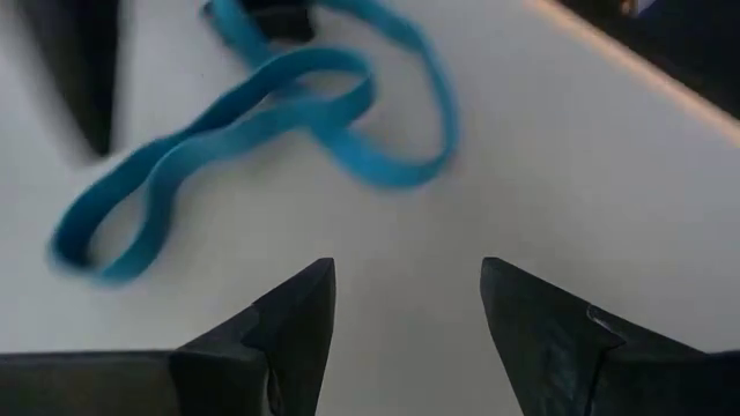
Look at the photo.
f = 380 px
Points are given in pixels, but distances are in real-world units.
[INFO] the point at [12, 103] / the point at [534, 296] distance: 25.0 centimetres
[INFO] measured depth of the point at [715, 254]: 13.3 centimetres
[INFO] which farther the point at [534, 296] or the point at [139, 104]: the point at [139, 104]
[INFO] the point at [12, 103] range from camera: 18.5 centimetres
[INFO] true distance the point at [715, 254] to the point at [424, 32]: 15.1 centimetres
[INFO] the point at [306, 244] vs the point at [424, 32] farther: the point at [424, 32]
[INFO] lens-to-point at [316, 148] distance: 16.3 centimetres
